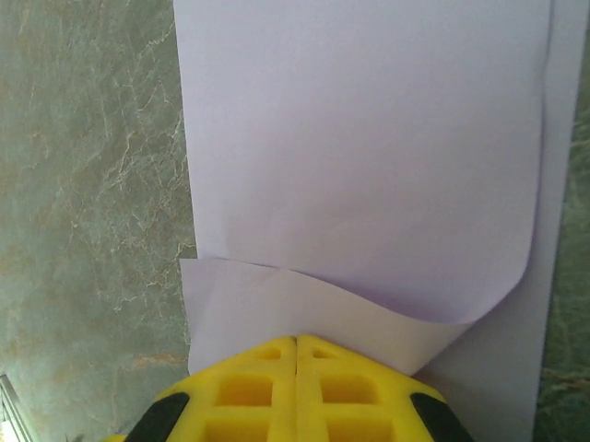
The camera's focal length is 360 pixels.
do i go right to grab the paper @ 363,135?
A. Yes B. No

A

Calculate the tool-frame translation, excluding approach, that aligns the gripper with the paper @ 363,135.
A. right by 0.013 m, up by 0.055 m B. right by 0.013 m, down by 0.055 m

A

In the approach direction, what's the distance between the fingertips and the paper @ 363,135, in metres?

0.008 m

